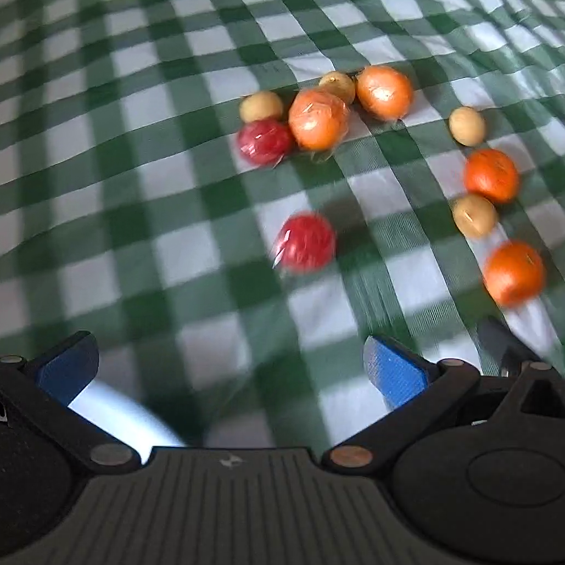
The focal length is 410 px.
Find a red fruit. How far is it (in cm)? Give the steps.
Location: (305, 242)
Edges: (274, 242), (336, 242)
Apparent span = 336 - 274 = 62 px
Real span ≈ 3.2 cm
Depth = focal length × real span / apparent span = 410 × 3.2 / 62 = 21.2 cm
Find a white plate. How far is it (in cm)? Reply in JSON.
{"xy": [119, 420], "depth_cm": 16.9}
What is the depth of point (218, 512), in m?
0.048
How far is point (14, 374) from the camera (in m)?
0.084
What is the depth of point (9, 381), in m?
0.080
